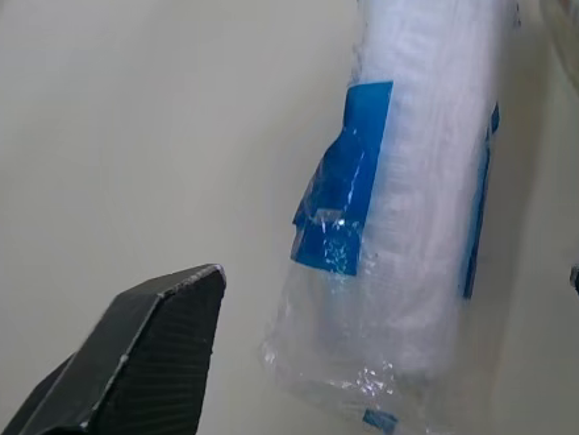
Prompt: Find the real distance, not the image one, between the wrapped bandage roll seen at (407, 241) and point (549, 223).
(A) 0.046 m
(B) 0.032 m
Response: B

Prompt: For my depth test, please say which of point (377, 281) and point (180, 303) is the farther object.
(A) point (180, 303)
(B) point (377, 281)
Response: B

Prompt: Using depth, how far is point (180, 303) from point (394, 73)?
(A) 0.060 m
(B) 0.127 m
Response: A

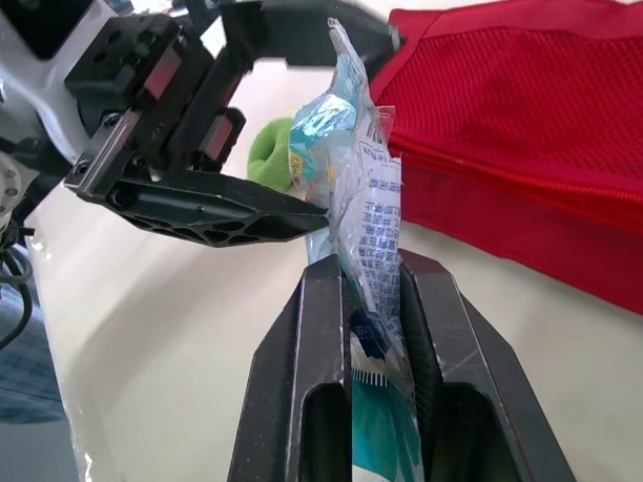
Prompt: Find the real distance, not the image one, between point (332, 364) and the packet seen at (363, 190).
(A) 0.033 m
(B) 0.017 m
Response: A

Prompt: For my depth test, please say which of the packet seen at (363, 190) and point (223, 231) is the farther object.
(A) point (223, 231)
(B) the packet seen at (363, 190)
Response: A

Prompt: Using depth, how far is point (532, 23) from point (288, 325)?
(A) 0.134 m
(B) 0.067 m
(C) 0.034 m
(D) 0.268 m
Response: D

